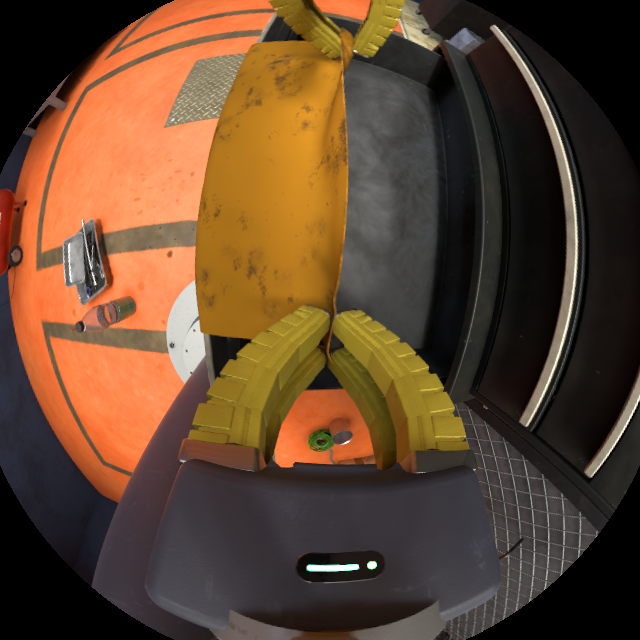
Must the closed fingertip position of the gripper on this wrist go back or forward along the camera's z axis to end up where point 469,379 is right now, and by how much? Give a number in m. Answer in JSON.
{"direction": "forward", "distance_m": 0.055}

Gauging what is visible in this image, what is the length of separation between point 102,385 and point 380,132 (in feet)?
4.575

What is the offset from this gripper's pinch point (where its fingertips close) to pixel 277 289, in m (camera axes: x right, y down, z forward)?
(-0.036, -0.033, 0.000)

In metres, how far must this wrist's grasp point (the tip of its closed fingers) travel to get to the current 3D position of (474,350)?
0.172

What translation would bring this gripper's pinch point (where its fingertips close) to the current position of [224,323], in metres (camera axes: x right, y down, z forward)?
(-0.080, -0.009, 0.006)

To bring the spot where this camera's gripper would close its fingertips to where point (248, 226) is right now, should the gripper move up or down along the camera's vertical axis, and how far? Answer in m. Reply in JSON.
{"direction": "up", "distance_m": 0.079}

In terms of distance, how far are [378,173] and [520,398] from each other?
0.313m

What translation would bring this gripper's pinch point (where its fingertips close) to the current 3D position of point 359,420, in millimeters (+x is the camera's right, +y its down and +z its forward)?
(178, 457, 755)

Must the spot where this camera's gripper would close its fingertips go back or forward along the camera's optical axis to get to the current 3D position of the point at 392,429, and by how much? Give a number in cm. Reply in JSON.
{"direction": "back", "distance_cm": 5.5}

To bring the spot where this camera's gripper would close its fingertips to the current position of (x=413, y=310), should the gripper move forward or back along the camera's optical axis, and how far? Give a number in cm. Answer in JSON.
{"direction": "forward", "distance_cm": 14.8}

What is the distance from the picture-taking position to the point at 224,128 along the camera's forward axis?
10.8 centimetres

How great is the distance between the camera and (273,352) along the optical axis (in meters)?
0.092

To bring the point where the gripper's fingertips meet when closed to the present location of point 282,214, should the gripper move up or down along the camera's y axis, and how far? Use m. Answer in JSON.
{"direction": "up", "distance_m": 0.088}

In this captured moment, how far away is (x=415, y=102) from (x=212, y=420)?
473 mm

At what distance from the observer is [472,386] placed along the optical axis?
0.662ft

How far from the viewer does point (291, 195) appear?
13.6 cm

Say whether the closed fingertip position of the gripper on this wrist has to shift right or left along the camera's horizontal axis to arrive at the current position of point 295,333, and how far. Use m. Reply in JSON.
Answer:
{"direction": "left", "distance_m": 0.019}

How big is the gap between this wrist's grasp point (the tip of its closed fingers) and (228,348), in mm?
82

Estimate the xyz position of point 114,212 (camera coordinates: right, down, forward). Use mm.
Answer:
(-804, -421, 468)

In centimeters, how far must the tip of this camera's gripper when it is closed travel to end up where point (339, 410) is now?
81.4
